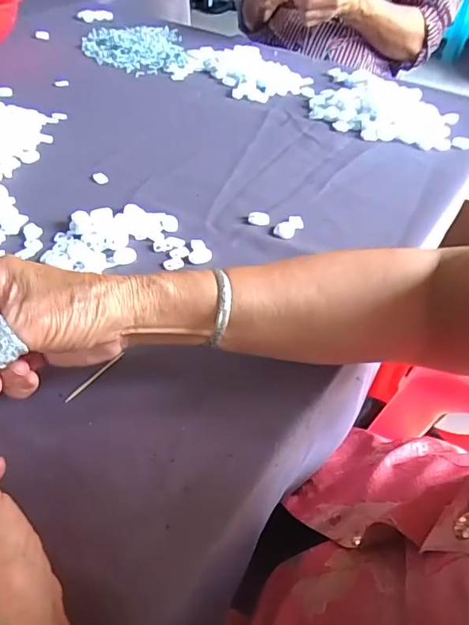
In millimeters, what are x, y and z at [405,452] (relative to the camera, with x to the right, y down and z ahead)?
(141, 120, 384)

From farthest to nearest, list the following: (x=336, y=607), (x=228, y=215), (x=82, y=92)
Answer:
(x=82, y=92) > (x=228, y=215) > (x=336, y=607)

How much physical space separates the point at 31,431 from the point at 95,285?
0.391ft

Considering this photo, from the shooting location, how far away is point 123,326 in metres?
0.28

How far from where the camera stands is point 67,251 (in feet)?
1.43

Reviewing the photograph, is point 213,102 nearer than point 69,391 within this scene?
No

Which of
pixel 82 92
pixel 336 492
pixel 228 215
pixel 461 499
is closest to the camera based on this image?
pixel 461 499

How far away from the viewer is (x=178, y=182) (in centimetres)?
55.7

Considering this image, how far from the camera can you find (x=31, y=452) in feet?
0.94

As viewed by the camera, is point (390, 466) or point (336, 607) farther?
point (390, 466)

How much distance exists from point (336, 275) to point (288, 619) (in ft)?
0.72

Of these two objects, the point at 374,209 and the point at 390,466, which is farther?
the point at 374,209

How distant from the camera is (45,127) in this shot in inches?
24.60

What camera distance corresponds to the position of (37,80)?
27.92 inches

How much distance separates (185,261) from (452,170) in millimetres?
402

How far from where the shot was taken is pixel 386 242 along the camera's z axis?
513 mm

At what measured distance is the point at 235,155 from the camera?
61.3 cm

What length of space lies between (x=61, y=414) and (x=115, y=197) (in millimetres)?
289

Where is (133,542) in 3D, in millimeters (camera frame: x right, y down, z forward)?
(-61, 140, 255)

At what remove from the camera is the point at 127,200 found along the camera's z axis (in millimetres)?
512

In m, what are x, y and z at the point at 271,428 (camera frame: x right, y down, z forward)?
(0.025, 0.085, 0.322)

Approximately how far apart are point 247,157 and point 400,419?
1.200 ft

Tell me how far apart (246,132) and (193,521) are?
53.8 centimetres
